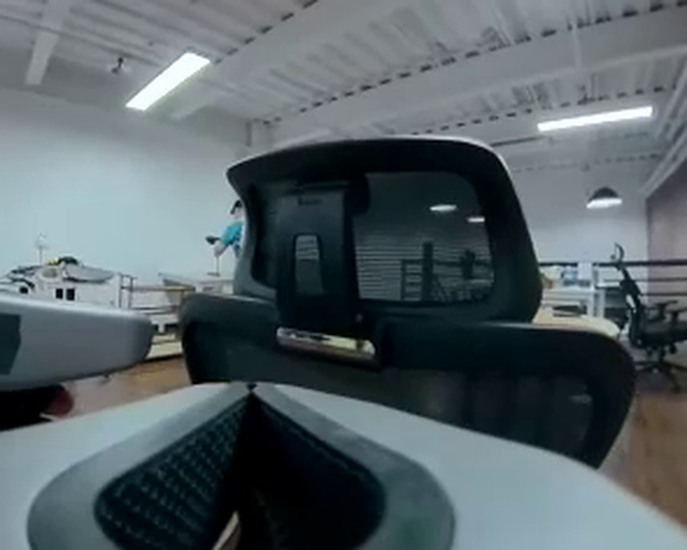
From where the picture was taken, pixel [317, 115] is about four hundred twenty-seven centimetres away.
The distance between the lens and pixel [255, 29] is two hundred fifty-two centimetres.
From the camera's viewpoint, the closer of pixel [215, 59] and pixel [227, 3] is pixel [227, 3].
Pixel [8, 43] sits one hundred eighty-nine centimetres from the camera.
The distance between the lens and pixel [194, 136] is three hundred eighty-eight centimetres.
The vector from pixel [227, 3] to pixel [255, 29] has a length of forty-one centimetres.
